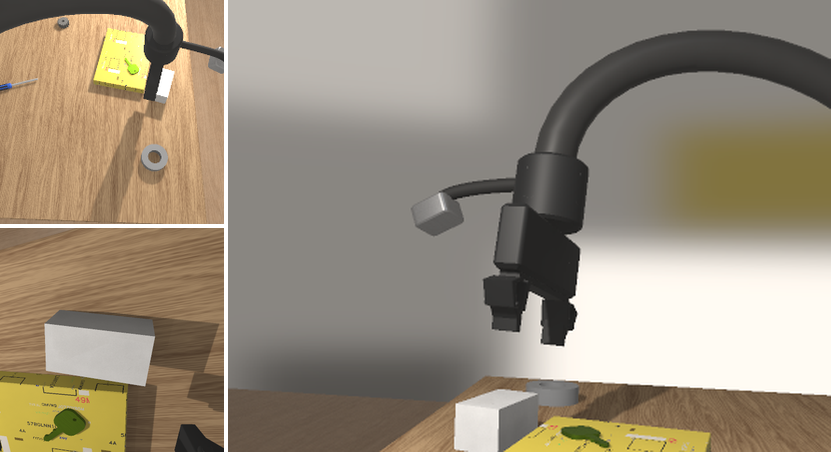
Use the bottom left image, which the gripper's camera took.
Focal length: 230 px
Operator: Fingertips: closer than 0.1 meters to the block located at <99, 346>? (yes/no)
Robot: yes
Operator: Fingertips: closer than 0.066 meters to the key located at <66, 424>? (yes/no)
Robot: no
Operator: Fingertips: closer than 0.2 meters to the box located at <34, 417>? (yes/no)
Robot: yes
